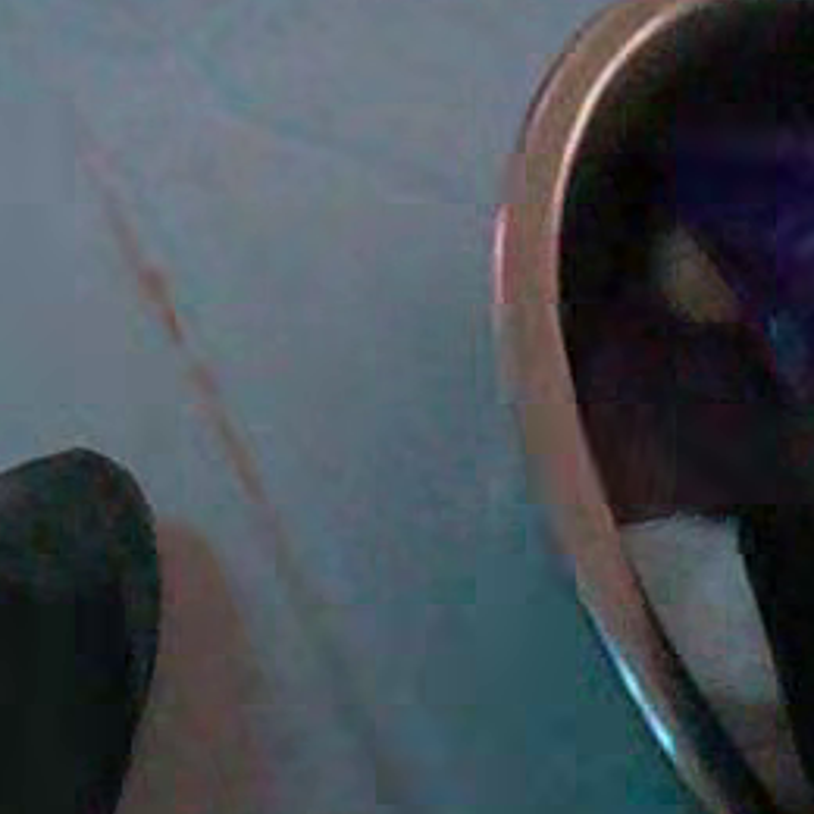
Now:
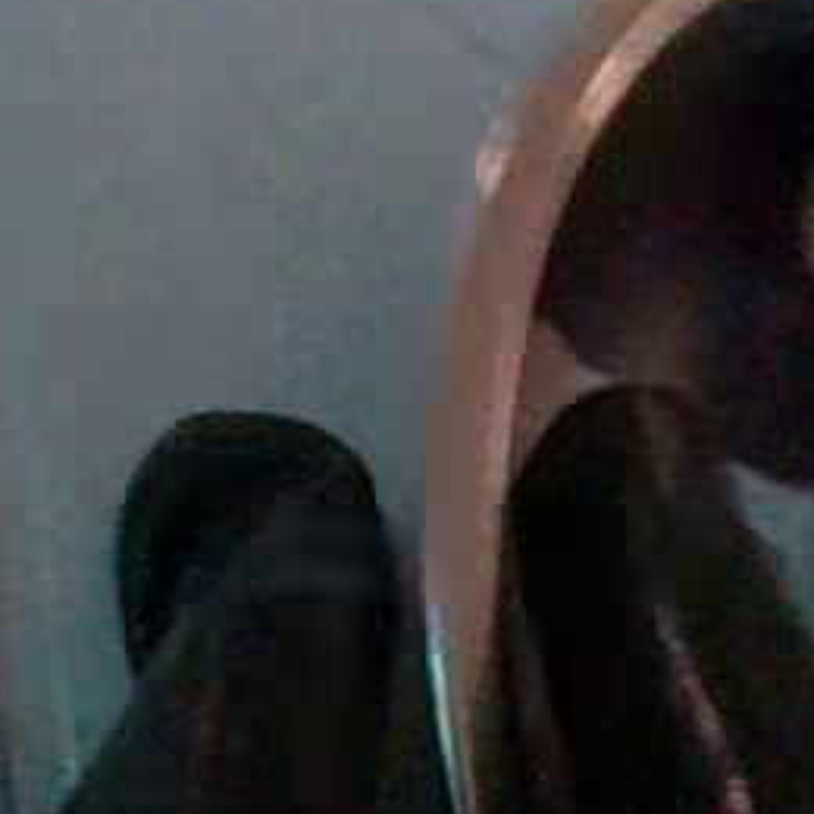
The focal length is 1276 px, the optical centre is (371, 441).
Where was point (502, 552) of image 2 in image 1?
moved
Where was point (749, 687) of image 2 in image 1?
on the gripper
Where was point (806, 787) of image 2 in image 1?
on the gripper
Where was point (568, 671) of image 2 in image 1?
on the gripper
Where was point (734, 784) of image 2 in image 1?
on the gripper
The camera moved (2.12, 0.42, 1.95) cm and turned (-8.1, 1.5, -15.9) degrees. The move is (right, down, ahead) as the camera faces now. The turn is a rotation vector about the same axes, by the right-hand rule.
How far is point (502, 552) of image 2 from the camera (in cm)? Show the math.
Match in image 1: it moved, so can't triangulate
Estimated depth ≈ 8.1 cm
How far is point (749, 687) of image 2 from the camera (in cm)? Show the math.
Match in image 1: it moves with the camera, so can't triangulate
Estimated depth ≈ 6.5 cm
